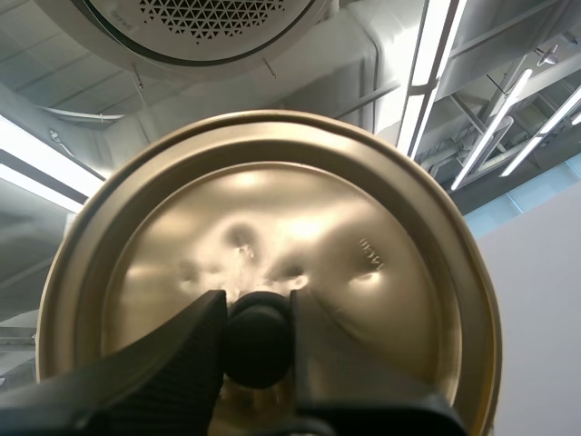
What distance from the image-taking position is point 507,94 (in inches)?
54.15

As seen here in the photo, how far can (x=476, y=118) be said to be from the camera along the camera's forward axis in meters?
1.48

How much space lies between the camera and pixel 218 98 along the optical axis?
1.15 meters

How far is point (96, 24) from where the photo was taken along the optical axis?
2.163ft

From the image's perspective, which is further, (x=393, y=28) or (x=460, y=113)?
(x=460, y=113)

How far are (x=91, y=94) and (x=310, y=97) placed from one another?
730 millimetres

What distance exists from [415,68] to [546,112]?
4.653ft

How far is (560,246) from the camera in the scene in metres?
0.40

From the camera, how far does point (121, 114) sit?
122.6 centimetres

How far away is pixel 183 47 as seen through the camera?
0.74 m

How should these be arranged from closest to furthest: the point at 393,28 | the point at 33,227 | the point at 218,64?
the point at 218,64 < the point at 393,28 < the point at 33,227

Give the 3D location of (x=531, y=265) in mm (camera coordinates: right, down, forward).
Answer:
(269, 56, 400)

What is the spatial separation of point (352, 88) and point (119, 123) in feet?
2.66

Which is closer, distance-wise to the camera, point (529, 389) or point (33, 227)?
point (529, 389)

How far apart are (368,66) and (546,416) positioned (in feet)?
3.33

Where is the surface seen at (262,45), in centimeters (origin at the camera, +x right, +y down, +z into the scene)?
(-7.7, -38.6, 79.1)

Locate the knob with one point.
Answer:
[259,341]

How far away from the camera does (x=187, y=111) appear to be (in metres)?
1.18
